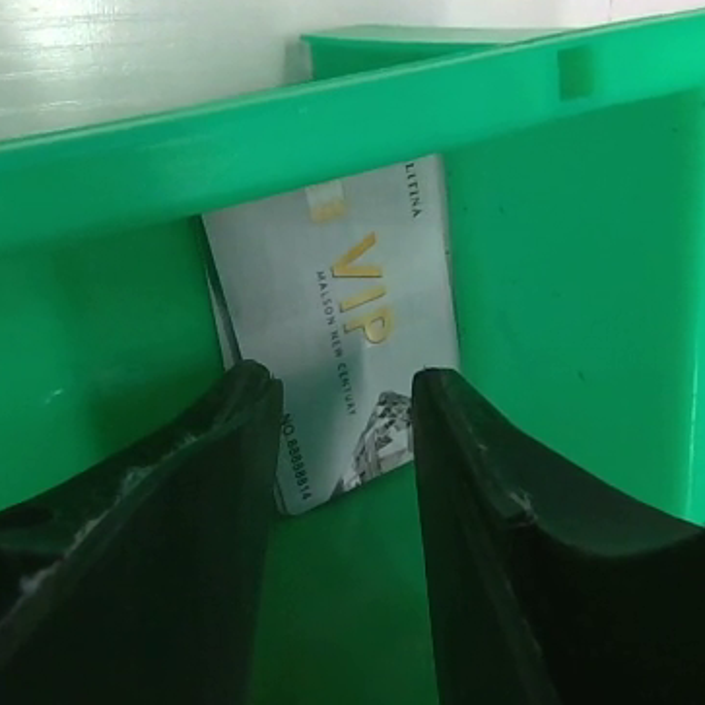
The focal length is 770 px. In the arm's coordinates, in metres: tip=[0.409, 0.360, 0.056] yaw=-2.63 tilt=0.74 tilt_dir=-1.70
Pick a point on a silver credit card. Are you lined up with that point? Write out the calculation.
Silver credit card: pixel (344, 315)
Where the gripper would land if lowered straight down: (294, 334)
Gap right in the image ~ 0.013 m
Gap up in the image ~ 0.002 m
Image right, in the arm's axes = (cos(yaw), sin(yaw)) = (cos(-2.63), sin(-2.63)) = (-0.872, -0.490)
Image up, in the arm's axes = (-sin(yaw), cos(yaw)) = (0.490, -0.872)
Move = gap right * image right + gap up * image up = 0.013 * (-0.872, -0.490) + 0.002 * (0.490, -0.872) = (-0.010, -0.008) m
Target = tip + move = (0.409, 0.360) + (-0.010, -0.008) = (0.399, 0.352) m
Length of the move = sqrt((-0.010)**2 + (-0.008)**2) = 0.013 m
Lined up (within 0.02 m)? 0.013 < 0.02, so yes
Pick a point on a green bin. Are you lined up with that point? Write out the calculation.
Green bin: pixel (597, 208)
Where the gripper would land if lowered straight down: (294, 334)
Gap right in the image ~ 0.037 m
Gap up in the image ~ 0.035 m
Image right, in the arm's axes = (cos(yaw), sin(yaw)) = (cos(-2.63), sin(-2.63)) = (-0.872, -0.490)
Image up, in the arm's axes = (-sin(yaw), cos(yaw)) = (0.490, -0.872)
Move = gap right * image right + gap up * image up = 0.037 * (-0.872, -0.490) + 0.035 * (0.490, -0.872) = (-0.015, -0.049) m
Target = tip + move = (0.409, 0.360) + (-0.015, -0.049) = (0.394, 0.311) m
Length of the move = sqrt((-0.015)**2 + (-0.049)**2) = 0.051 m
Lined up (within 0.02 m)? 0.051 >= 0.02, so no
